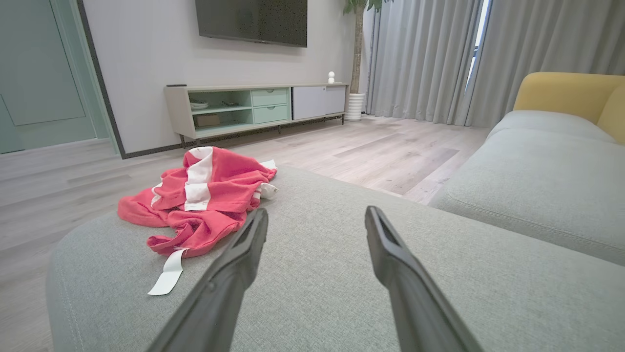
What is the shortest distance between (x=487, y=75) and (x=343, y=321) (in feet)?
12.32

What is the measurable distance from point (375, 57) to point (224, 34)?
8.292ft

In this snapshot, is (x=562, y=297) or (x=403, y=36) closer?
(x=562, y=297)

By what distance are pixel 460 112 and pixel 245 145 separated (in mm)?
2848

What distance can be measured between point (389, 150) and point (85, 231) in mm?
2059

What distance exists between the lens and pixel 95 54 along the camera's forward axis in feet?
5.07

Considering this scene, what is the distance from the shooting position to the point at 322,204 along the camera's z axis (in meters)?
0.42

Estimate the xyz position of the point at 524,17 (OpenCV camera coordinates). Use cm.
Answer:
(233.0, -195.3, 248.7)

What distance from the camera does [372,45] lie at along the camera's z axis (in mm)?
3676

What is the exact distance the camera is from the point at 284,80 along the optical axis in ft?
8.94

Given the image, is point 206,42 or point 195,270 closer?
point 195,270

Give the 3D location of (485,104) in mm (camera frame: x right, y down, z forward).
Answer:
(2183, -1154, 2984)

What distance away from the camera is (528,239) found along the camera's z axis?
1.083 ft

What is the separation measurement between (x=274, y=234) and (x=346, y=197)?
0.543ft

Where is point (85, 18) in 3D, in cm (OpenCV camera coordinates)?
(-146.1, -113.5, 144.3)

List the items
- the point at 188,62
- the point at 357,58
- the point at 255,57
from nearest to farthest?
the point at 188,62 < the point at 255,57 < the point at 357,58

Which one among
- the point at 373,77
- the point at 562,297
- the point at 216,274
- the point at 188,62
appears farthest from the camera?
the point at 373,77

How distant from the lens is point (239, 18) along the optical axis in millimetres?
2065

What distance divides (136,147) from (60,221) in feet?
3.26

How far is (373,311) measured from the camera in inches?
8.85

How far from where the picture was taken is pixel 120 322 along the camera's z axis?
0.739ft

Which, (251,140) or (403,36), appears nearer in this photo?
(251,140)

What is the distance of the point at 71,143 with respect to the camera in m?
2.31
